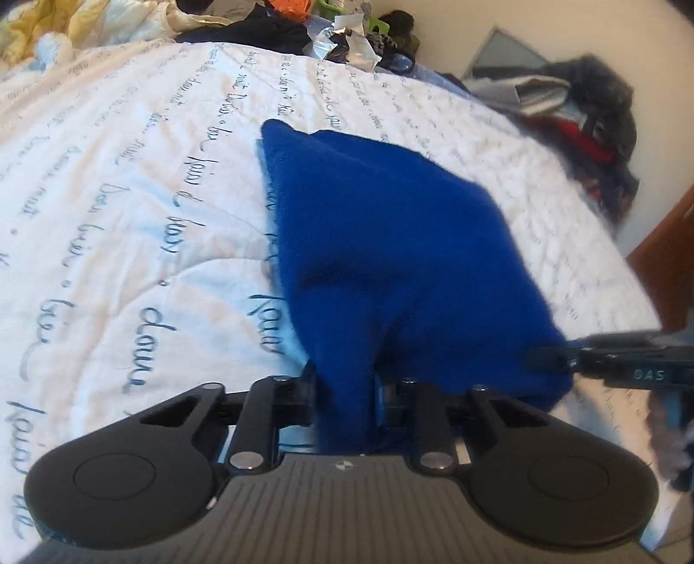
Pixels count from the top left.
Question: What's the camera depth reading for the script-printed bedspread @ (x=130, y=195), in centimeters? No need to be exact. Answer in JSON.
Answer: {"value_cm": 18}

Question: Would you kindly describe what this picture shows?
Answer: A folded blue cloth lies on a white bed covering printed with script, with a black gripper in front of it and piles of clothes and other items in the background.

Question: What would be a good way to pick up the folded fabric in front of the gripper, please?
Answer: Pinch a folded edge gently and lift slowly

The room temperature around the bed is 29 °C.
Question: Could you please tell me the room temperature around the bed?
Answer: 29 °C

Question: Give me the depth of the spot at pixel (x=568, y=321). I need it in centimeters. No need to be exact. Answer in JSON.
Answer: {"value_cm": 28}

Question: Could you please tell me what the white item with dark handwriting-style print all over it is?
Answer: A bedspread or sheet

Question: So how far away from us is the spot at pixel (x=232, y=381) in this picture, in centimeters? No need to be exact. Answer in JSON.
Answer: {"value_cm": 14}

